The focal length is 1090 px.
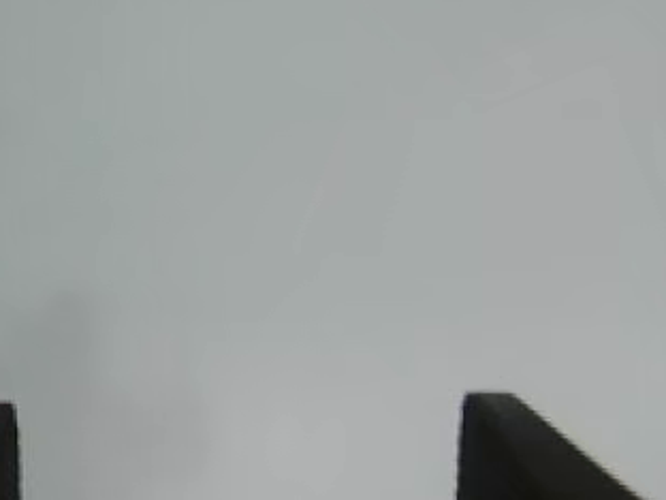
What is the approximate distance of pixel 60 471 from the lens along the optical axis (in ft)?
1.091

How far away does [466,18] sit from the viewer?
0.457 m

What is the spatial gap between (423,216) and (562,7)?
128 millimetres

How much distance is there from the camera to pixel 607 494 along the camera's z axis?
9.8cm

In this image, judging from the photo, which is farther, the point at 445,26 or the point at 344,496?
the point at 445,26

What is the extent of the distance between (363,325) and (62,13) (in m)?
0.195

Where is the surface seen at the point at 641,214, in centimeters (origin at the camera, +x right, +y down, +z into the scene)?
(10.7, -1.3, 40.0)

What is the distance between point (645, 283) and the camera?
1.255ft

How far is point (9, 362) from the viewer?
1.158 ft

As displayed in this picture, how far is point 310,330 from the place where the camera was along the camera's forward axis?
36.5 cm

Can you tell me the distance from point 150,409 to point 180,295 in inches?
1.70

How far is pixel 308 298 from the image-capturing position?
1.222 ft

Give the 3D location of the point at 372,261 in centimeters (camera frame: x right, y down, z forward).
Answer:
(1.4, 0.4, 38.2)

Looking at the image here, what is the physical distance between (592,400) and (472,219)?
3.02 inches

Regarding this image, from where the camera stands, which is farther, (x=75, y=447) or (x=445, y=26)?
(x=445, y=26)

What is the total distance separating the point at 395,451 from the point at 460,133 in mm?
134

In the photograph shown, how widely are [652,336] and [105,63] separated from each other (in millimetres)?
229

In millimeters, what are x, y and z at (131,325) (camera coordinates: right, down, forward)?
(-68, 26, 363)

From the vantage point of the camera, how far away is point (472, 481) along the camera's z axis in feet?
0.381

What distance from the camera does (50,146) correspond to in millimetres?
408

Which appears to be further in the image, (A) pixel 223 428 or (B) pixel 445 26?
(B) pixel 445 26
